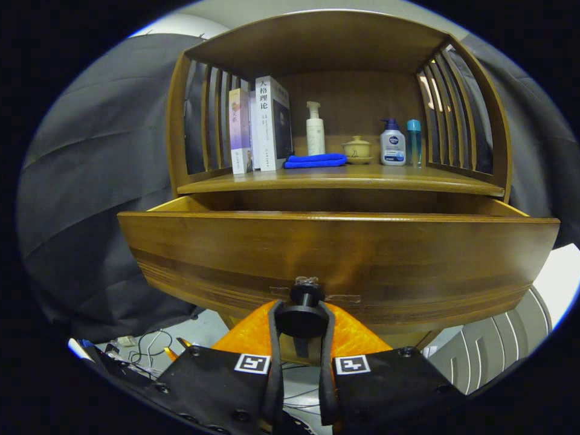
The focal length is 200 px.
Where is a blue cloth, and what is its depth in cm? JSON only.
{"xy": [321, 161], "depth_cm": 40.9}
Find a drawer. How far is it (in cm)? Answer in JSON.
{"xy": [423, 258], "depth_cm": 12.0}
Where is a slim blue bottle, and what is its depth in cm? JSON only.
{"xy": [412, 125], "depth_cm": 37.4}
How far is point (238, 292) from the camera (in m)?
0.171
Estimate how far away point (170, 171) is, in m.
0.288
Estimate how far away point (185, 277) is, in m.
0.184
